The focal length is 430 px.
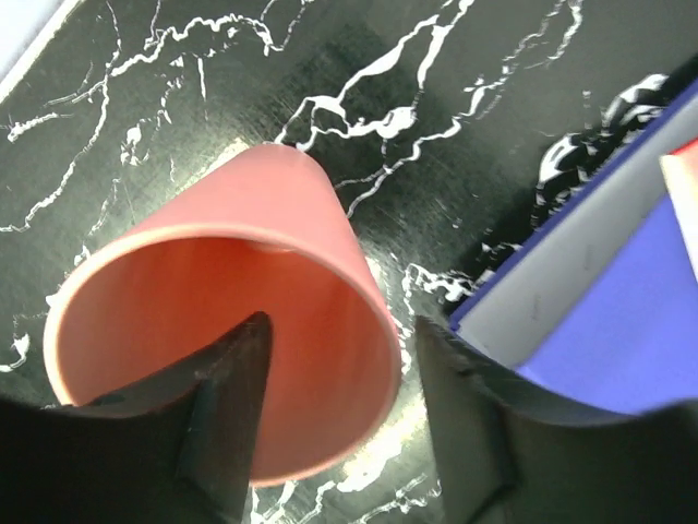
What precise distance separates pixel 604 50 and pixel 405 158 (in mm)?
112

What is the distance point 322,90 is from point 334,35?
25mm

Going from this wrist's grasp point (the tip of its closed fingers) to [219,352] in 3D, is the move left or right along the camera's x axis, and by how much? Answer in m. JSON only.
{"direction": "left", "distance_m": 0.029}

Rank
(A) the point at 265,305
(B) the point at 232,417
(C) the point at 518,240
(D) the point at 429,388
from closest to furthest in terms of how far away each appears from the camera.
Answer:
(B) the point at 232,417 < (D) the point at 429,388 < (A) the point at 265,305 < (C) the point at 518,240

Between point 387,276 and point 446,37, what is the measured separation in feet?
0.408

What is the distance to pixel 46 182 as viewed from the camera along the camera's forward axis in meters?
0.214

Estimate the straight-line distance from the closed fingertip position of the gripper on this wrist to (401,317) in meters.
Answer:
0.104

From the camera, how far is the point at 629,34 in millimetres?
209

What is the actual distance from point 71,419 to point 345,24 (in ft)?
0.677

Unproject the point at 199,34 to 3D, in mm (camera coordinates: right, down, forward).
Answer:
(-71, -109, 198)

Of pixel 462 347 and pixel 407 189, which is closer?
pixel 462 347

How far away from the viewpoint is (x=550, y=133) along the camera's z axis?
0.221 metres

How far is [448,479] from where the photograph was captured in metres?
0.103

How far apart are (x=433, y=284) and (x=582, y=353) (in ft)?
0.280

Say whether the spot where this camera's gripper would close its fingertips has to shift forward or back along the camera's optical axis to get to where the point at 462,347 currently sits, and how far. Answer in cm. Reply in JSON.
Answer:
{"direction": "back", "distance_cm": 4.1}

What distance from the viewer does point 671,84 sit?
0.217 meters

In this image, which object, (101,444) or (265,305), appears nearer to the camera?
(101,444)

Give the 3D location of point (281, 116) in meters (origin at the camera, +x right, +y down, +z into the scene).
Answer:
(-0.034, -0.075, 0.211)

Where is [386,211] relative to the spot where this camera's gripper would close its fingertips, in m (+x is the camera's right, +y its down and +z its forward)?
(0.021, -0.049, 0.079)

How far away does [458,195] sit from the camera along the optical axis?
0.228 meters

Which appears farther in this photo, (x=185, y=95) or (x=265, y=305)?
(x=185, y=95)

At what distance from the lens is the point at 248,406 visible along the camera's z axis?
11.2cm

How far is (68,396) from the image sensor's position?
3.57 inches

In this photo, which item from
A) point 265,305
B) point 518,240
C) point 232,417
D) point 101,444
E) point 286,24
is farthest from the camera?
point 518,240

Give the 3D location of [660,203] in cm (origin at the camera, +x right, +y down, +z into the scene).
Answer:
(13.0, -2.6, 17.7)

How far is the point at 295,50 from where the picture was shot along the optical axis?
0.203 meters
